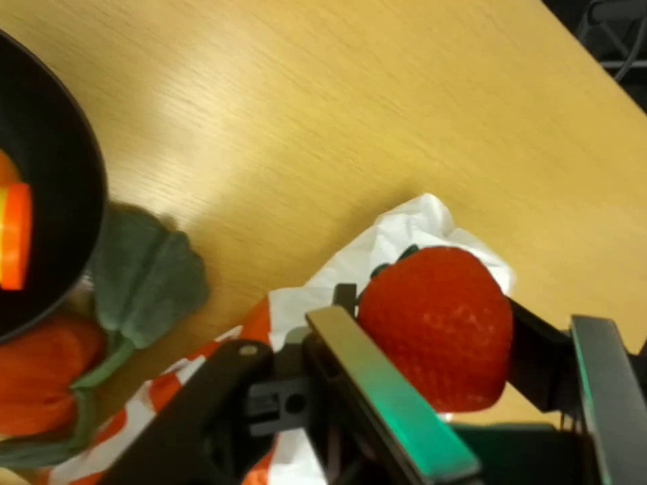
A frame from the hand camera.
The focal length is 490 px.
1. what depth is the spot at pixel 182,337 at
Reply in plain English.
Around 38.3 cm.
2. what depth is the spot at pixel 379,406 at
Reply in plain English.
Around 8.9 cm.
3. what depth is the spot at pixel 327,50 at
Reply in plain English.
Around 36.5 cm.
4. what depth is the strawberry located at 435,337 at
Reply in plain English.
Around 12.6 cm.
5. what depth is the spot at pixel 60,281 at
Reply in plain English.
Around 27.8 cm.
